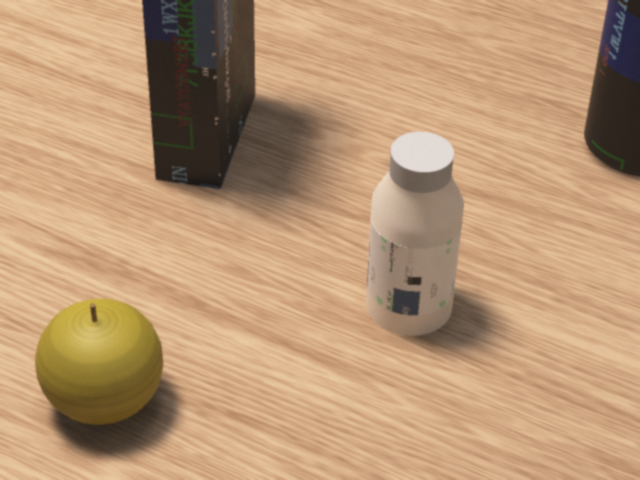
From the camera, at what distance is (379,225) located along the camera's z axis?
708 millimetres

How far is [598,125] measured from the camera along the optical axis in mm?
835

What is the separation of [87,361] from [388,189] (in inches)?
6.45

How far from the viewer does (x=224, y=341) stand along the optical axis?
741 mm

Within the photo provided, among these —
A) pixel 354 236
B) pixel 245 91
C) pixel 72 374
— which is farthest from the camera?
pixel 245 91

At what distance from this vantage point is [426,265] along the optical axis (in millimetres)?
713

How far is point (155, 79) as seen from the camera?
0.781 meters

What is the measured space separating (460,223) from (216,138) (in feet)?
0.527

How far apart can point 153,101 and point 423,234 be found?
183 mm

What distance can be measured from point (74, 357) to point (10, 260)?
136mm

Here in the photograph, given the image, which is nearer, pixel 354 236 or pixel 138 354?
pixel 138 354

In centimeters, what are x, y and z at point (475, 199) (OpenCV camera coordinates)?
(8.8, -2.3, 82.5)

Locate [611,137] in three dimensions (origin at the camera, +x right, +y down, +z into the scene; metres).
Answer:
(0.166, -0.058, 0.830)

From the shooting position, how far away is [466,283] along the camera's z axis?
77.5 cm

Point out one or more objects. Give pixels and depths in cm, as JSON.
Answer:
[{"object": "bottle", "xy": [414, 237], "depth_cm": 70.0}]

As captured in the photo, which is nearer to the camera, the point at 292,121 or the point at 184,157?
the point at 184,157

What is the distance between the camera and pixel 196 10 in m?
0.746

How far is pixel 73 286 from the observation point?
76.8cm
